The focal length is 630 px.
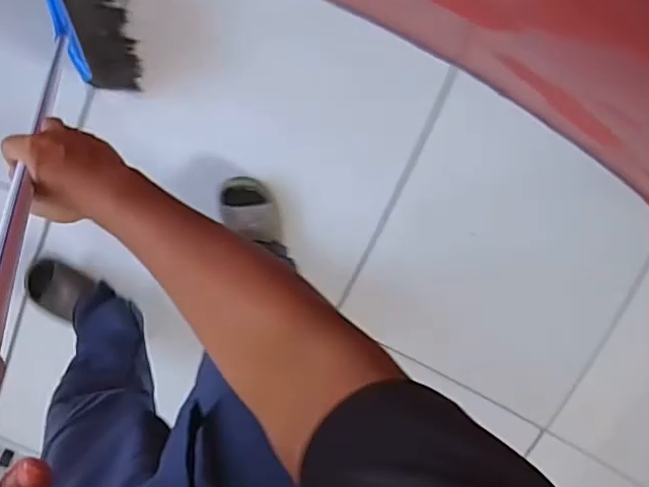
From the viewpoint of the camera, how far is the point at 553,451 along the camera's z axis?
1.388m

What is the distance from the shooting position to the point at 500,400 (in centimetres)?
132.2

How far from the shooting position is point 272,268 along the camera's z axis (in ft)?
1.188

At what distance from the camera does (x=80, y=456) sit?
0.633 m

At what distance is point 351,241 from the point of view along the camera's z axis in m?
1.223

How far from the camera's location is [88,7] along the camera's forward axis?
3.449 feet

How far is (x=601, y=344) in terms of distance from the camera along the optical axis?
1.343 metres

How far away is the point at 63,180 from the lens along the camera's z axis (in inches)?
17.72

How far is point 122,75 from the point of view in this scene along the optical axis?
1.103m
